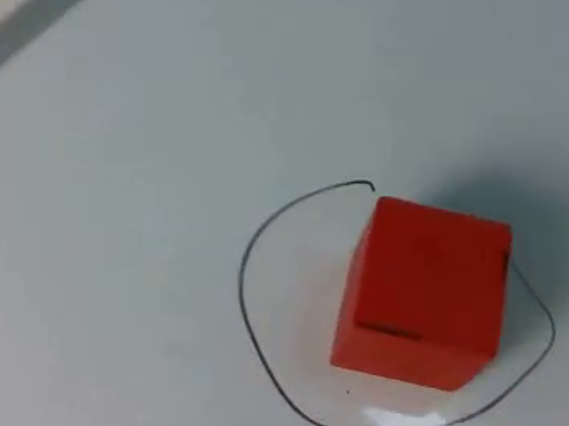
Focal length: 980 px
Query: Guess how far the spot at <234, 112> is from the lens.
1. 70.8cm
2. 24.3cm
3. 41.5cm
Result: 3
Query: How far does the spot at <261, 244> lie from the point of view of this shot?
1. 73.4cm
2. 20.5cm
3. 38.8cm
4. 10.8cm
Result: 3
Query: how far is it the spot at <509, 219> to the spot at <234, 112>
1. 2.1cm
2. 6.8cm
3. 3.8cm
4. 12.2cm
Result: 4
Query: How far are the spot at <99, 21> and the spot at <462, 348> from each other?
1. 69.8cm
2. 32.6cm
3. 47.7cm
4. 22.3cm
Result: 4
Query: How far apart, point to point, are the spot at <504, 27> and the spot at <261, 244>?
1. 15.5cm
2. 34.1cm
Result: 1
Query: So is the spot at <504, 27> further from the camera than 95cm, would you say?
1. Yes
2. No
Result: 2
Query: I'm trying to figure out if the spot at <509, 219> or the spot at <462, 348> is closer to the camera. Which?
1. the spot at <509, 219>
2. the spot at <462, 348>
Result: 2
